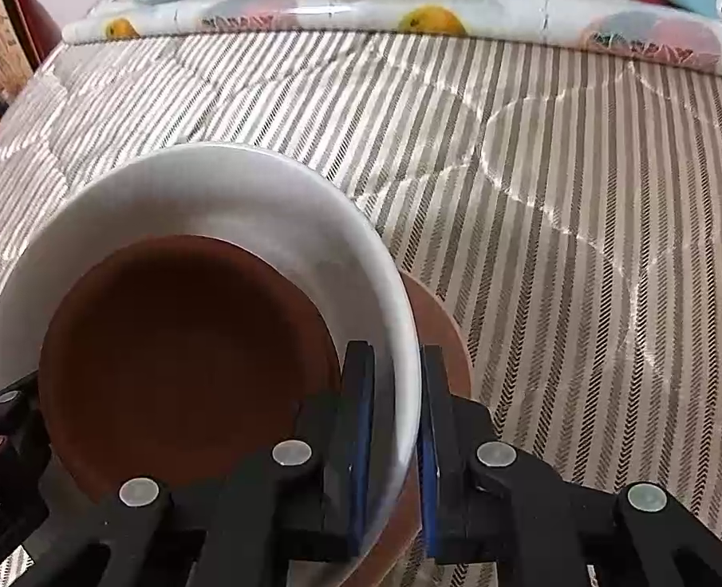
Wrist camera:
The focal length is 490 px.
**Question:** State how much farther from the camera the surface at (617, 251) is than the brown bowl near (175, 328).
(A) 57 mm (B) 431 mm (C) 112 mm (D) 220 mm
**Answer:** A

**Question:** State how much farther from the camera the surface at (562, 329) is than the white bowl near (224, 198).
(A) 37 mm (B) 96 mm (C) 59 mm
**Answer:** A

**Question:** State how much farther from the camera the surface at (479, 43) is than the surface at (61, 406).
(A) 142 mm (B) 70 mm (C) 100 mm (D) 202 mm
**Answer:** A

